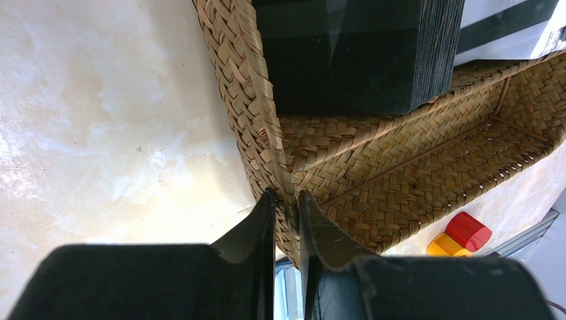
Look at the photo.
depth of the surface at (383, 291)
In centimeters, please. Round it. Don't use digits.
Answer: three centimetres
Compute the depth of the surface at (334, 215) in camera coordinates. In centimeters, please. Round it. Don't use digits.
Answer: twenty-one centimetres
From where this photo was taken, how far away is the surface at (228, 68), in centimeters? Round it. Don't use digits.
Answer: twelve centimetres
